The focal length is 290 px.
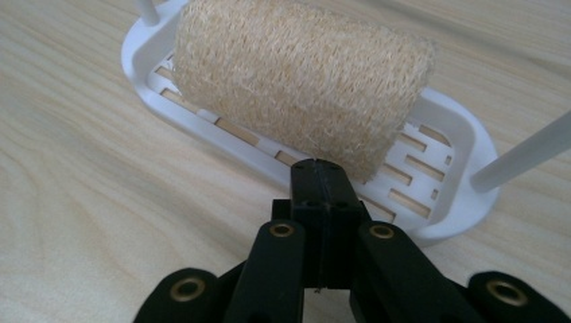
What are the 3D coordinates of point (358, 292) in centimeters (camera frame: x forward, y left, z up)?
(7.0, -1.8, -3.1)

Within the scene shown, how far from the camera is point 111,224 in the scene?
0.370ft

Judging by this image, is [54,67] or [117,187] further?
[54,67]

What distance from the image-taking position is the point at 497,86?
0.465ft

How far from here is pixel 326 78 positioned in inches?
3.51

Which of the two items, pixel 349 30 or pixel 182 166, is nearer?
pixel 349 30

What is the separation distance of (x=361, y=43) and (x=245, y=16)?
38 mm

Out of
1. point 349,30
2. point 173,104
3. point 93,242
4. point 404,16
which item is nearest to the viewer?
point 349,30

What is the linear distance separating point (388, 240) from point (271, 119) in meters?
0.06

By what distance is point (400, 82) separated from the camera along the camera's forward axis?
8.4 cm

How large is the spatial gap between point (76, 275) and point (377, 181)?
0.391 ft

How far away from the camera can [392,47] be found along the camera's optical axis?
0.09 metres

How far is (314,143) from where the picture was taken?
0.303 ft

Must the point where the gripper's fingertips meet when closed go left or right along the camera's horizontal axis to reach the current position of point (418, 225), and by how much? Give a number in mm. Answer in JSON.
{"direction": "right", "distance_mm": 42}

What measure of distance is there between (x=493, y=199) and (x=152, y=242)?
125 mm

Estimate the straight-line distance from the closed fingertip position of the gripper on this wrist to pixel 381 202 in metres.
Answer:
0.03

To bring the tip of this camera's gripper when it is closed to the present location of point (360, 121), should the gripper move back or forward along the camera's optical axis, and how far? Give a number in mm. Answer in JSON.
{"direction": "back", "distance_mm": 22}

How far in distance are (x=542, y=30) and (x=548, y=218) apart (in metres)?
0.11

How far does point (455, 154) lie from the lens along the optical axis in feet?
0.40

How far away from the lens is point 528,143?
0.08 m

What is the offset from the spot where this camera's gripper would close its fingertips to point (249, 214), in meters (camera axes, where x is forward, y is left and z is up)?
(0.002, 0.023, -0.014)

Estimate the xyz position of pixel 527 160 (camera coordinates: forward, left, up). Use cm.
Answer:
(8.2, -6.8, 0.0)

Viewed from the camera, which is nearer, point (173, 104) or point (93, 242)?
point (93, 242)

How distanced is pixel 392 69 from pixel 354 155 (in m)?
0.03

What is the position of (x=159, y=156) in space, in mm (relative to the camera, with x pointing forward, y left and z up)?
(125, 54, 2)

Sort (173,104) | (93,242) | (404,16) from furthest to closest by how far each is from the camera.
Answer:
1. (404,16)
2. (173,104)
3. (93,242)

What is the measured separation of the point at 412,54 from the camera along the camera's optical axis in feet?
0.28
